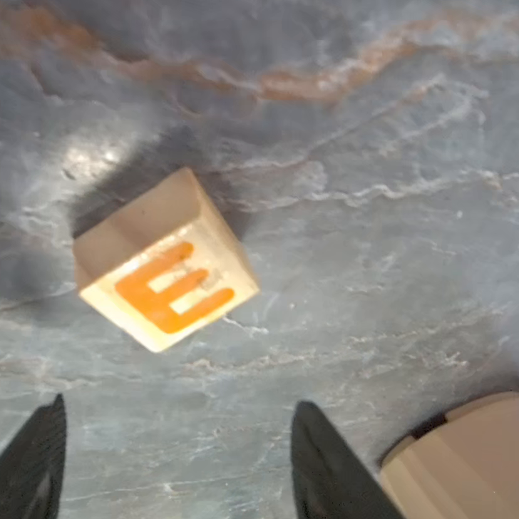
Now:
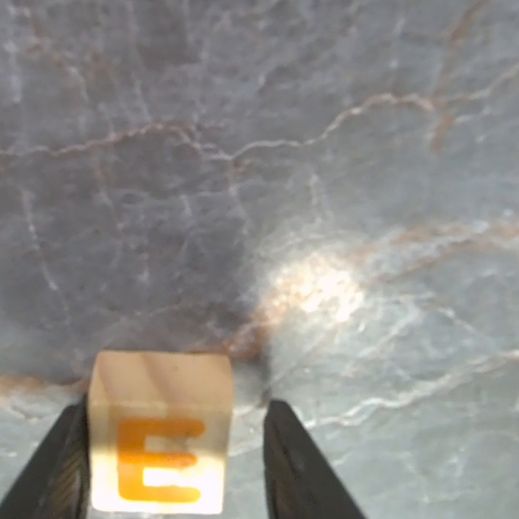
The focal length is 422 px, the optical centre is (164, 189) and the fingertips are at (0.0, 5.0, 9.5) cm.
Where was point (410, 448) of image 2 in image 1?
[372, 240]
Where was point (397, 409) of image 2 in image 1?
[390, 199]
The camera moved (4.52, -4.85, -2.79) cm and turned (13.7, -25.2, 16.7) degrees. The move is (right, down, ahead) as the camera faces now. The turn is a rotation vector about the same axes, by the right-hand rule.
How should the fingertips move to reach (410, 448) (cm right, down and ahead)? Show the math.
Same point in image 1: (372, 240)
Lens distortion: small
Without the rotation = (372, 240) rotated by (-13.7, 25.2, -16.7) degrees = (746, 263)
Disparity in x = 746 - 410 = 336 px
Pixels from centre = 746 - 164 = 582 px
Depth = (focal length × move right - pixels from centre × move ahead) / disparity = (422 × 4.52 - 582 × (-2.79)) / 336 = (1907.44 - (-1623.78)) / 336 = 3531.22 / 336 = 10.5 cm
Right of the camera ≈ 6.1 cm
Down from the camera ≈ 6.1 cm
From the fingertips = (right, down, depth) - fingertips = (6.1, 6.1, 10.5) - (0.0, 5.0, 9.5) = (6.1, 1.1, 1.0) cm
Between the fingers? no
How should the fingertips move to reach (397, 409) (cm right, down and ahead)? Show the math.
Same point in image 1: (390, 199)
Lens distortion: small
Without the rotation = (390, 199) rotated by (-13.7, 25.2, -16.7) degrees = (745, 196)
Disparity in x = 745 - 397 = 348 px
Pixels from centre = 745 - 164 = 581 px
Depth = (focal length × move right - pixels from centre × move ahead) / disparity = (422 × 4.52 - 581 × (-2.79)) / 348 = (1907.44 - (-1620.99)) / 348 = 3528.43 / 348 = 10.1 cm
Right of the camera ≈ 5.6 cm
Down from the camera ≈ 4.9 cm
From the fingertips = (right, down, depth) - fingertips = (5.6, 4.9, 10.1) - (0.0, 5.0, 9.5) = (5.6, -0.1, 0.6) cm
Between the fingers? no
